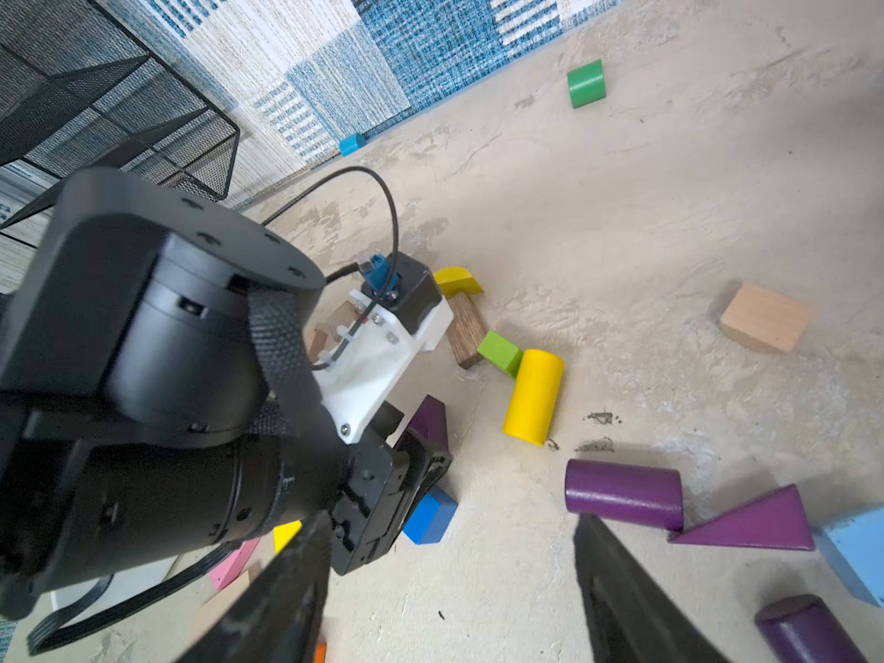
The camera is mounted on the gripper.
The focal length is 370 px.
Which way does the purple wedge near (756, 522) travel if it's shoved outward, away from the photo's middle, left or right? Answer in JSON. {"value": "right"}
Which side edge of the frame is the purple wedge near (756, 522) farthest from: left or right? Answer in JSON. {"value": "left"}
